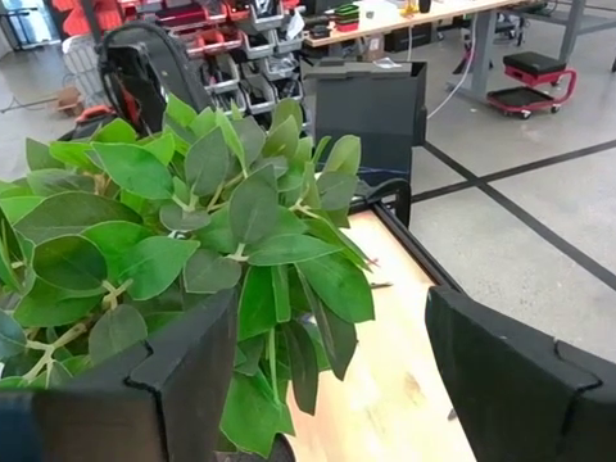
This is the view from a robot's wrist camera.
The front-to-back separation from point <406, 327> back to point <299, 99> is 5.7ft.
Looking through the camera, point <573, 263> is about 5.9ft away.
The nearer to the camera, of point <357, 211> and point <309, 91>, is point <357, 211>.
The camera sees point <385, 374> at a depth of 1.8ft.
